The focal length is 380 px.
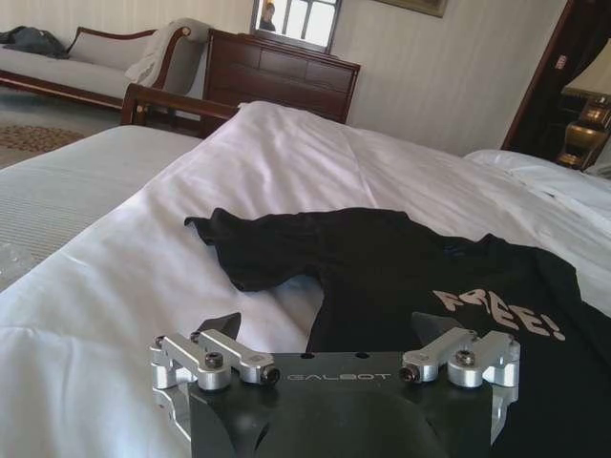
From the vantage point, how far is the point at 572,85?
2.170 meters

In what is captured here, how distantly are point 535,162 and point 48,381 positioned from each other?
5.281 ft

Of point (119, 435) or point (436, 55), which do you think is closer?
point (119, 435)

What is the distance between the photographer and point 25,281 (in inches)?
12.22

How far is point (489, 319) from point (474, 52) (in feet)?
11.307

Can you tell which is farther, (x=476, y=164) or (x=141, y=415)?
(x=476, y=164)

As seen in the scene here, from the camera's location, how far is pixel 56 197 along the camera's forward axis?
819 millimetres

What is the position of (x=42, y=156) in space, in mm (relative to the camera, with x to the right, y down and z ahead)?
(-721, -213, 1017)

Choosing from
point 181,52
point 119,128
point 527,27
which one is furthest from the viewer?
point 527,27

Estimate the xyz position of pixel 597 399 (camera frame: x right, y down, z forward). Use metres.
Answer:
(0.280, 0.160, 0.361)

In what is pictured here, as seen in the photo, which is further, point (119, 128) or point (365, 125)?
point (365, 125)

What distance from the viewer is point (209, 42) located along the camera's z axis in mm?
2760

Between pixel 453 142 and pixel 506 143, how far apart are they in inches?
18.04

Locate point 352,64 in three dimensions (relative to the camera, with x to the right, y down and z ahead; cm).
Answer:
(34.7, -129.1, 284.6)

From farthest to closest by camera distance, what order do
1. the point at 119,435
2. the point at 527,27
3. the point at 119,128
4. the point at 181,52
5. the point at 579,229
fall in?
the point at 527,27 → the point at 181,52 → the point at 119,128 → the point at 579,229 → the point at 119,435

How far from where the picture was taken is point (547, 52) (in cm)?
309.4

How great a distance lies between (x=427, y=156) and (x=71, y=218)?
1103mm

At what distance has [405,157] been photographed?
1.162 meters

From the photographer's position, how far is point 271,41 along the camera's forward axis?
283.8 centimetres

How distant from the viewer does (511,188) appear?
44.80 inches

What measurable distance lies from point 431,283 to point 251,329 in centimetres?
26.3

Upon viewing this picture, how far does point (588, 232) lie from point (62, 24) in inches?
153.61

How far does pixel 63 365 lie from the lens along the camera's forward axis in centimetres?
23.6
